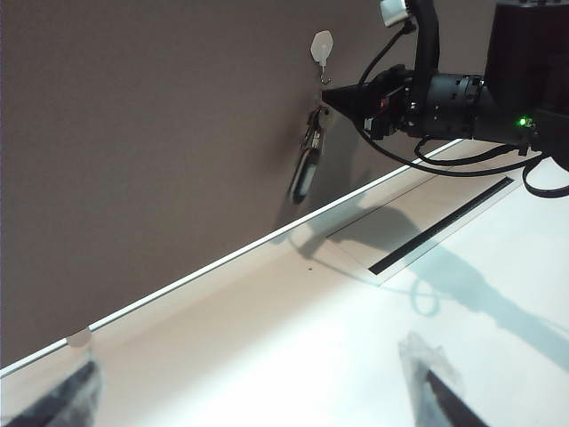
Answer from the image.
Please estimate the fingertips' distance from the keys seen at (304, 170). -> 40.7 centimetres
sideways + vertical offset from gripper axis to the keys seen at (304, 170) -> right by 2.1 centimetres / down by 11.1 centimetres
